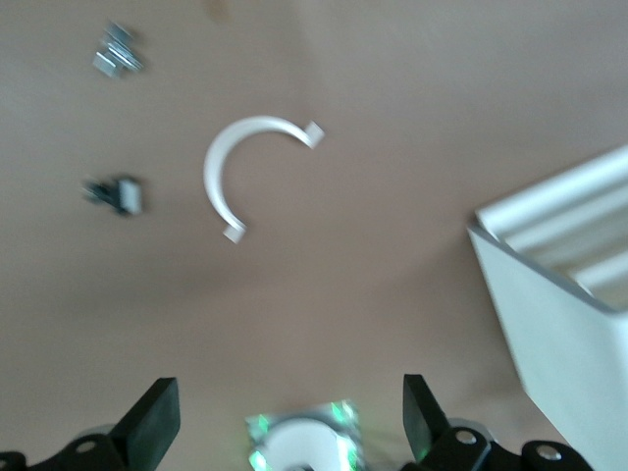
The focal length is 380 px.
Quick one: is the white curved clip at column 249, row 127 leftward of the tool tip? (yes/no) Yes.
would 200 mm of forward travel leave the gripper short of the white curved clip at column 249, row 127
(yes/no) Yes.
